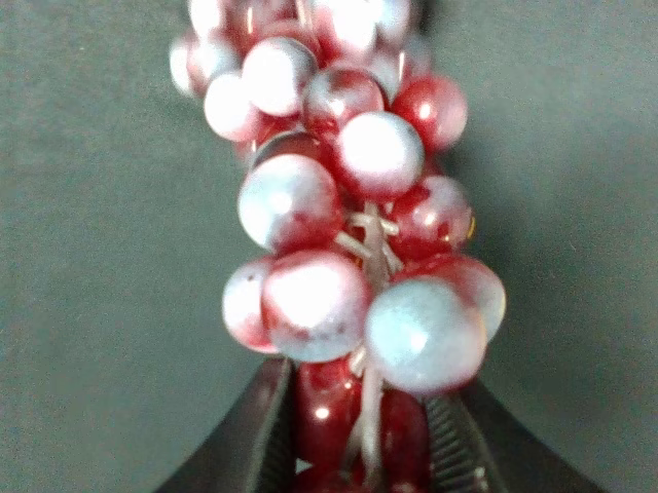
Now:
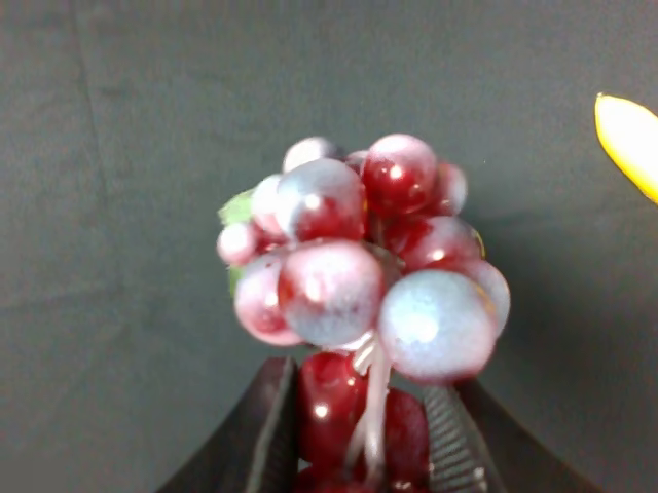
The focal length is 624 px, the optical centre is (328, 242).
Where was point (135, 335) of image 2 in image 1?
[20, 378]
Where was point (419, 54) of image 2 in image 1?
[539, 73]
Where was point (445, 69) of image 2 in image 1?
[569, 104]
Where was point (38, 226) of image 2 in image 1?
out of view
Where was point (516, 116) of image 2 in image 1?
[643, 196]
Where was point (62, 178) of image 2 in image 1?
out of view
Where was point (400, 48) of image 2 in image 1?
[514, 56]
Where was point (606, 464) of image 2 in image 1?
out of view
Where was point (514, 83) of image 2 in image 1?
[656, 150]
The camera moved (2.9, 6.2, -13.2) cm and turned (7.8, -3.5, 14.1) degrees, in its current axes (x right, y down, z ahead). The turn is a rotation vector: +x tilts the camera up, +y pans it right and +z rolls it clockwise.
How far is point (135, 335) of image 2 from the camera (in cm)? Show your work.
In image 1: (20, 378)
Lens distortion: small
Corrected for the turn = (20, 378) rotated by (-7.8, 3.5, -14.1) degrees = (106, 534)
Shift in y = 534 − 335 = 199 px
Pixels from centre = 534 − 242 = 292 px
Depth = (focal length × move down − pixels from centre × move ahead) / shift = (624 × 6.2 − 292 × (-13.2)) / 199 = (3868.8 − (-3854.4)) / 199 = 7723.2 / 199 = 38.8 cm
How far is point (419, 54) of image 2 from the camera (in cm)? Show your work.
In image 1: (539, 73)
Lens distortion: small
Corrected for the turn = (539, 73) rotated by (-7.8, 3.5, -14.1) degrees = (537, 108)
Shift in x = 537 − 419 = 118 px
Pixels from centre = 537 − 328 = 209 px
Depth = (focal length × move right − pixels from centre × move ahead) / shift = (624 × 2.9 − 209 × (-13.2)) / 118 = (1809.6 − (-2758.8)) / 118 = 4568.4 / 118 = 38.7 cm
